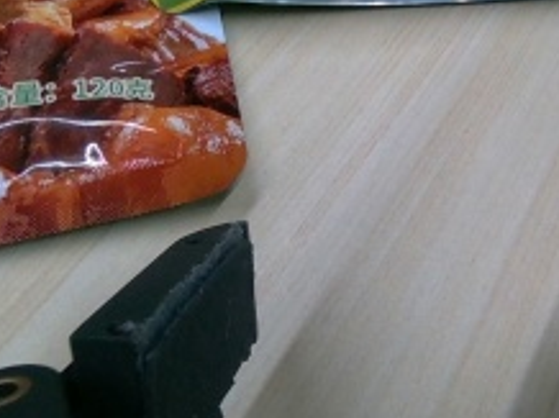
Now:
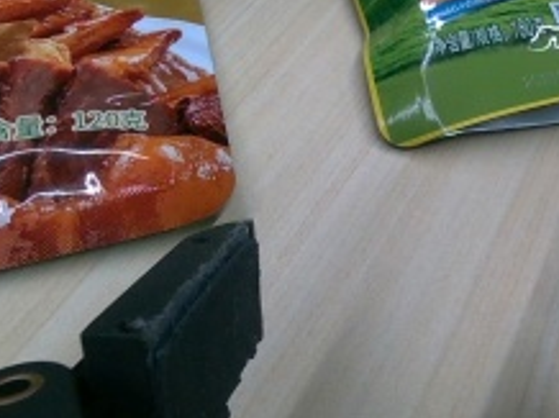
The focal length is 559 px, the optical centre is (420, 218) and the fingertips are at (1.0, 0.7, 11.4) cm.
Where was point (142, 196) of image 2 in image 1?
[147, 170]
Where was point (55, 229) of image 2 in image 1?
[54, 204]
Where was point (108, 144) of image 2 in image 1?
[112, 114]
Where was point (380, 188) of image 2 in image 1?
[402, 165]
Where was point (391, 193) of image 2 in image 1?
[413, 170]
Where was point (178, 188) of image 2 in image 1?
[185, 162]
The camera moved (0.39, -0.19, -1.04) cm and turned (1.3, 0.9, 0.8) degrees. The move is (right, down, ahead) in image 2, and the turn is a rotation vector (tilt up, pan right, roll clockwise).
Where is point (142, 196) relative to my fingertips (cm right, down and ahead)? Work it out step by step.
Same point in image 1: (147, 170)
Lens distortion: small
Corrected for the turn = (147, 170) rotated by (-1.3, -0.9, -0.8) degrees = (136, 186)
Disparity in y = 186 - 196 = -10 px
Pixels from centre = 186 - 218 = -32 px
Depth = (focal length * move down - pixels from centre * move ahead) / disparity = (559 * (-0.19) - (-32) * (-1.04)) / (-10) = (-106.21 - 33.28) / (-10) = -139.49 / (-10) = 13.9 cm
Right of the camera = (x - centre x) * depth / focal length = (142 - 420) * 13.9 / 559 = -6.9 cm
Down from the camera = (y - centre y) * depth / focal length = (196 - 218) * 13.9 / 559 = -0.5 cm
From the fingertips = (right, down, depth) - fingertips = (-6.9, -0.5, 13.9) - (1.0, 0.7, 11.4) = (-7.9, -1.2, 2.5) cm
Between the fingers? no
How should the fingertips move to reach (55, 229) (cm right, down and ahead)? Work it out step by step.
Same point in image 1: (54, 204)
Lens distortion: small, but the shift is too small to rely on once the turn is undone
Depth: about 13.0 cm
Right of the camera = (x - centre x) * depth / focal length = (55 - 420) * 13.0 / 559 = -8.5 cm
Down from the camera = (y - centre y) * depth / focal length = (229 - 218) * 13.0 / 559 = 0.3 cm
From the fingertips = (right, down, depth) - fingertips = (-8.5, 0.3, 13.0) - (1.0, 0.7, 11.4) = (-9.5, -0.4, 1.6) cm
Between the fingers? no
